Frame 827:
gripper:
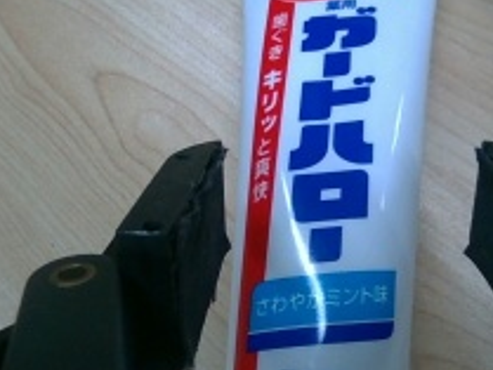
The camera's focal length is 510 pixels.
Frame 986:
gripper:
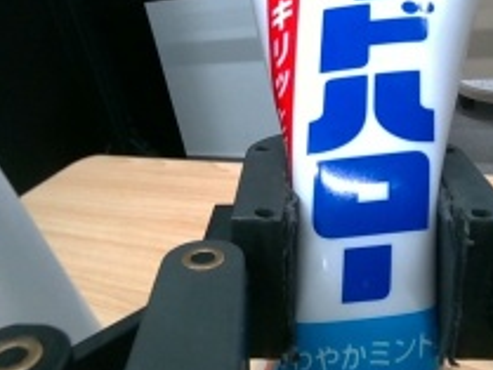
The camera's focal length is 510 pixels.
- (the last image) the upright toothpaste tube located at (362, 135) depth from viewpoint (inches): 3.2
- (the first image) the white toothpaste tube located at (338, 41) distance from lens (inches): 5.2
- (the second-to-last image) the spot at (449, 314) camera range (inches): 5.3
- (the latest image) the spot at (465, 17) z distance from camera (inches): 3.3
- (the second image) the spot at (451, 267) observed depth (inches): 2.9
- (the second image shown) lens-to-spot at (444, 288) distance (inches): 3.0
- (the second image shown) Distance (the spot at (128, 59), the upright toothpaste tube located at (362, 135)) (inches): 58.4
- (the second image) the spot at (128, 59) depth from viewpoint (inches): 58.3
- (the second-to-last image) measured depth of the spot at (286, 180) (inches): 4.7
